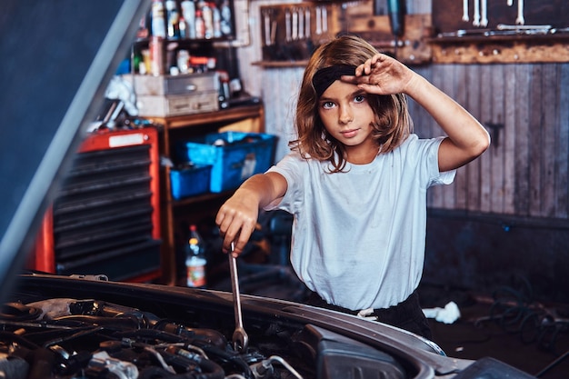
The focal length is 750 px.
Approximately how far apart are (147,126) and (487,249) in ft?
7.02

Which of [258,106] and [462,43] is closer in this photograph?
[462,43]

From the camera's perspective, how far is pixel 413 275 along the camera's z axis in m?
2.01

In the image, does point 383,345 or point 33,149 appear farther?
point 383,345

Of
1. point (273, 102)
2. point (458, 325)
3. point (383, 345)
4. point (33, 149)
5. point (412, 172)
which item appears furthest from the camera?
point (273, 102)

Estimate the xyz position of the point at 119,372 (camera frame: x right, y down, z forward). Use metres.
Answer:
(-0.26, 0.29, 1.18)

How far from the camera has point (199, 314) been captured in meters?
1.59

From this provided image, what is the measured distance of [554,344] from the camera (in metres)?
3.68

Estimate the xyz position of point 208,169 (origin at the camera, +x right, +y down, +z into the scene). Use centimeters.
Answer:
(-49, -13, 487)

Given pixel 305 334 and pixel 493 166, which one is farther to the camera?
pixel 493 166

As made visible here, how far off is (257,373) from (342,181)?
873 millimetres

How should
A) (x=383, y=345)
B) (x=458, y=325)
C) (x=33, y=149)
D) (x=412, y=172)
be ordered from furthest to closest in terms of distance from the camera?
(x=458, y=325) > (x=412, y=172) > (x=383, y=345) > (x=33, y=149)

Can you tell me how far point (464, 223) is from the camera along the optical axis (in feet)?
14.9

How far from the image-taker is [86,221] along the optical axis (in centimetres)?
407

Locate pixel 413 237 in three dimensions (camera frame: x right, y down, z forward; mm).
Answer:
(350, 131, 2033)

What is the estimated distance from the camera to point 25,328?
4.79 ft

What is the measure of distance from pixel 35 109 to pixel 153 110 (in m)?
3.99

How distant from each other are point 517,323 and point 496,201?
0.75m

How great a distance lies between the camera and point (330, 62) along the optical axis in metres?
1.98

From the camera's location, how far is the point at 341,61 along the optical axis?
6.45ft

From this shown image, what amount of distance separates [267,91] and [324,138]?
3234 millimetres

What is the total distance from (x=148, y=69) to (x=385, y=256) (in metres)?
3.17

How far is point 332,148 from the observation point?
209 centimetres
